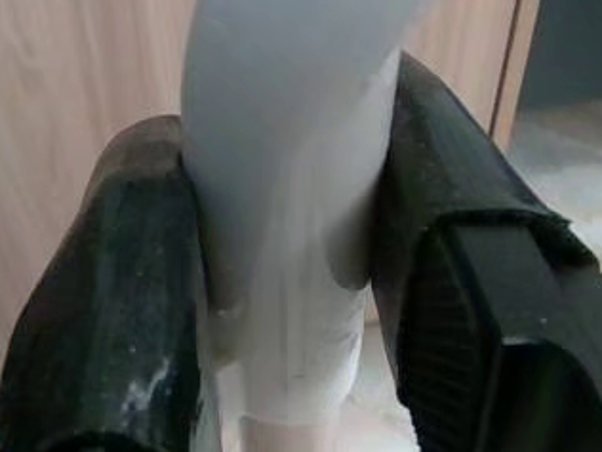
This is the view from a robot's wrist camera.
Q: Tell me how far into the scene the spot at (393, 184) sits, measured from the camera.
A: Roughly 0.075 m.
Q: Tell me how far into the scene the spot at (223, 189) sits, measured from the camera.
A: Roughly 0.072 m.
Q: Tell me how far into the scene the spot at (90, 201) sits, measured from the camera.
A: Roughly 0.071 m.
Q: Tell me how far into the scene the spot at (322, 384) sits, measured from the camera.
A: Roughly 0.105 m.
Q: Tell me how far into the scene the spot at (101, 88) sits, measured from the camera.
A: Roughly 0.574 m.
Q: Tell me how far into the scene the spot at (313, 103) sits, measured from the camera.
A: Roughly 0.063 m.
